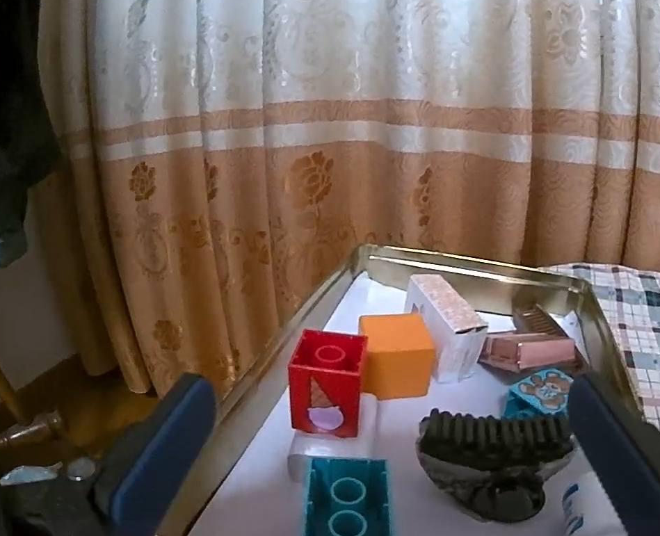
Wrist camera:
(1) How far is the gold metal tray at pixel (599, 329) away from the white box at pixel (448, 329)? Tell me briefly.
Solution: It's about 11 cm.
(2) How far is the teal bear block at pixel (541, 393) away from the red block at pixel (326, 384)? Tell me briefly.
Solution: It's about 12 cm.
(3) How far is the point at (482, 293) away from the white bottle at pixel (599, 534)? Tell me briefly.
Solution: It's about 24 cm.
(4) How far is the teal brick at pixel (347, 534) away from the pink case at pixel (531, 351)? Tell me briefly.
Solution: It's about 15 cm.
